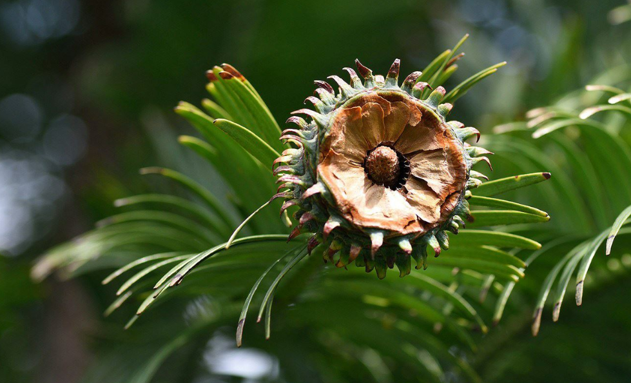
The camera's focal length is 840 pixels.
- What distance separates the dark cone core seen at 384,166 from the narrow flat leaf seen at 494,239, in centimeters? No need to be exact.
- Looks like 8 centimeters.
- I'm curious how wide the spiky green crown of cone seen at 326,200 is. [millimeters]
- I'd put it at 79 millimeters.
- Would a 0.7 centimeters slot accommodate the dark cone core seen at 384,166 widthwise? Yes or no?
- no
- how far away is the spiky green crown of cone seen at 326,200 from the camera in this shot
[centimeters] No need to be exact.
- I'd estimate 31 centimeters.
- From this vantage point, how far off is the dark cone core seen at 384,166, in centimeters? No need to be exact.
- About 32 centimeters.
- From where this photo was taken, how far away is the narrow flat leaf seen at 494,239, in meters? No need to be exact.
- The depth is 0.38 meters.
